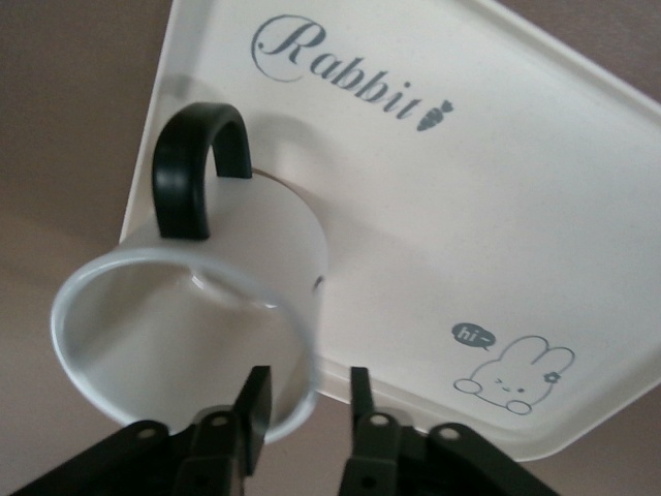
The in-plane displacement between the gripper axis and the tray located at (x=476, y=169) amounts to 0.076 metres to the right and 0.098 metres up.
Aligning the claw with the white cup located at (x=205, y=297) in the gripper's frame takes 0.061 metres to the left and 0.032 metres up.
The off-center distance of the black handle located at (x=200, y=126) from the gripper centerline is 0.030 metres to the left.
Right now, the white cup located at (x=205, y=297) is 0.092 metres from the gripper tips.
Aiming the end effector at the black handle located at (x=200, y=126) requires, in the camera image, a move up.
